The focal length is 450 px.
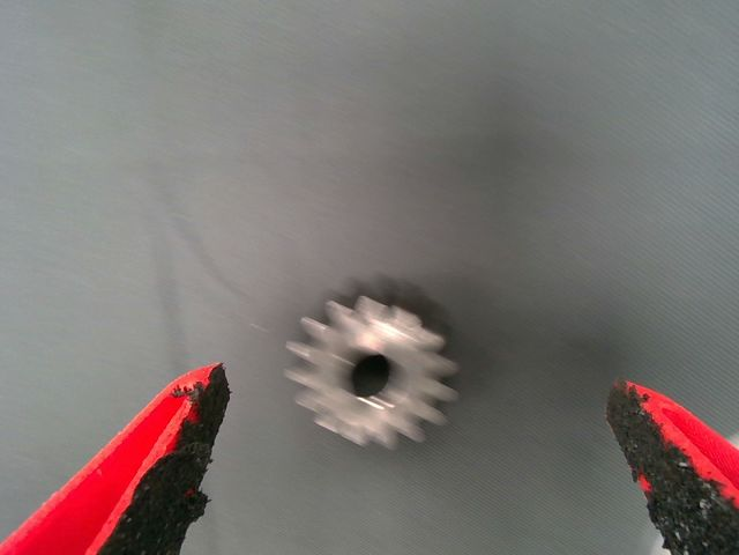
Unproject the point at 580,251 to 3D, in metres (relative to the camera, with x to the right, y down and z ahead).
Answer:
(0.063, -0.010, 0.140)

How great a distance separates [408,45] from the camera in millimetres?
129

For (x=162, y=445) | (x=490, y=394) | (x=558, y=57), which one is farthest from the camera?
(x=490, y=394)

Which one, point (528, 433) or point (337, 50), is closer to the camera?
point (337, 50)

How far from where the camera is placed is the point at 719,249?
0.14m

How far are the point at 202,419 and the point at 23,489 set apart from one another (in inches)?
6.88

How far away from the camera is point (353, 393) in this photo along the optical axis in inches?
6.09

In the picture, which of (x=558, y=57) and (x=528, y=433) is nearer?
(x=558, y=57)

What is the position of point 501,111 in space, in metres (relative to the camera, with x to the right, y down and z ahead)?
(0.036, -0.050, 0.131)

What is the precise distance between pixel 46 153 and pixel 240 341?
89 mm

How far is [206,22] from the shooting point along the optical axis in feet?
0.43

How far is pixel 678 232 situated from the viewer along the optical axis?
0.444ft

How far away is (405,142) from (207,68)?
64mm

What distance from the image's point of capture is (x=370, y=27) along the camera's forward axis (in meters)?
0.13

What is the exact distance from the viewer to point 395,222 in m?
0.14

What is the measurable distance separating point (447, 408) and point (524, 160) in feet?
0.28

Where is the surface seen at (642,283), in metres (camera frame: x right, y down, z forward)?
(0.083, 0.000, 0.140)

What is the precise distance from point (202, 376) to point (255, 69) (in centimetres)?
9.5

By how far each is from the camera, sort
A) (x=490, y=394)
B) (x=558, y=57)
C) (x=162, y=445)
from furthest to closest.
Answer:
(x=490, y=394) → (x=558, y=57) → (x=162, y=445)

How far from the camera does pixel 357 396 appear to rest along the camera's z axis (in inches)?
6.11

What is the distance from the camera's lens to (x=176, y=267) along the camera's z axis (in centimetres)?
15.4

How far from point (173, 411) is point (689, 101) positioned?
0.497 ft

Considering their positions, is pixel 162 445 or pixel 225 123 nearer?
pixel 162 445
